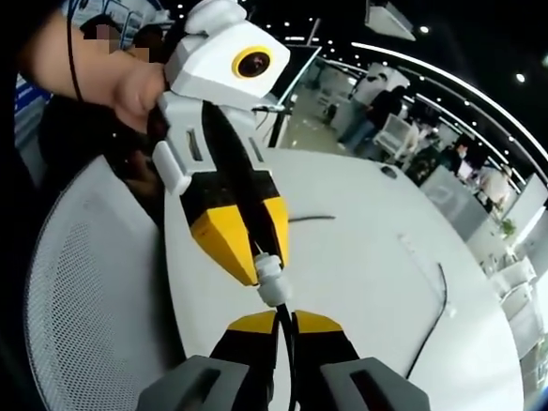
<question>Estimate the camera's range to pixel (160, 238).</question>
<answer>32.8 cm.</answer>
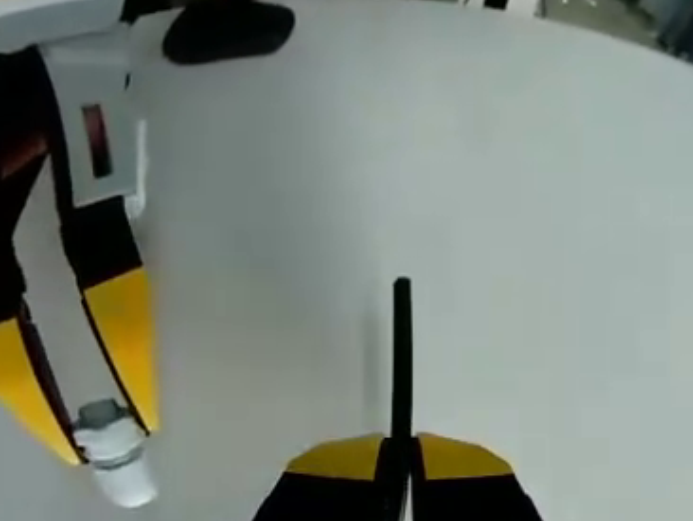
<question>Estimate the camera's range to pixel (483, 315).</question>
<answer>16.2 cm.</answer>
